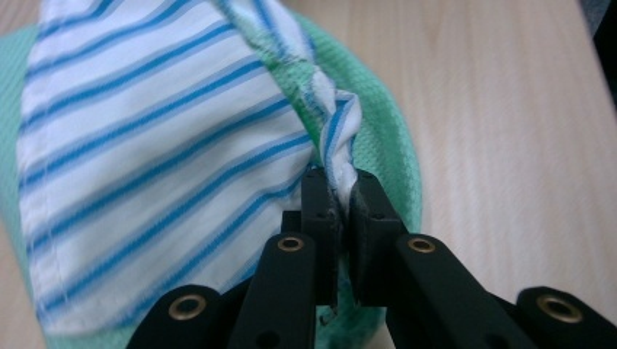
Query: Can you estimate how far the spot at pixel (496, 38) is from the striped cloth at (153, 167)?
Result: 156 mm
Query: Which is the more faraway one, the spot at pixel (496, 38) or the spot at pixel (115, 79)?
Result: the spot at pixel (496, 38)
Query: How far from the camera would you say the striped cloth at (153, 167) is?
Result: 102 mm
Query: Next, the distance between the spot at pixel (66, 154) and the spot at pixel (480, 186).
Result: 148 mm
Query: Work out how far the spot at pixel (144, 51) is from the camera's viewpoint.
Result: 124 mm
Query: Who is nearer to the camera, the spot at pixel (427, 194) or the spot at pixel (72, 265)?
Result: the spot at pixel (72, 265)
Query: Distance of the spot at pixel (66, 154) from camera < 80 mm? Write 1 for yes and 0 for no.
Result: 0
